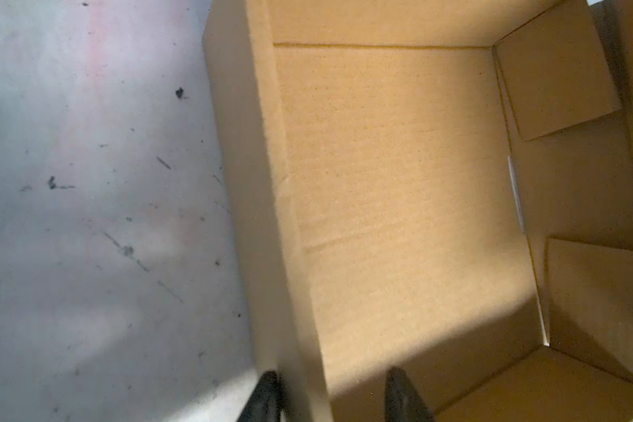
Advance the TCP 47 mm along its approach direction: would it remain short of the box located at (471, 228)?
yes
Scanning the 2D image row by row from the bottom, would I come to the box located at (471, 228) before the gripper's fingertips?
no
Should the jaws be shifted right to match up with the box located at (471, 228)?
yes
